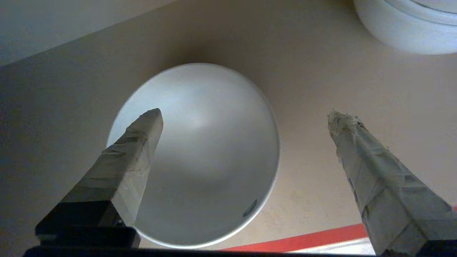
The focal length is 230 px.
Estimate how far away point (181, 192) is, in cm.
17.5
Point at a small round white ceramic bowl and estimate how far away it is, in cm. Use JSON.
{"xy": [210, 150], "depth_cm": 19.4}
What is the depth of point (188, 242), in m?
0.13
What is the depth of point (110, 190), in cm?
7.8
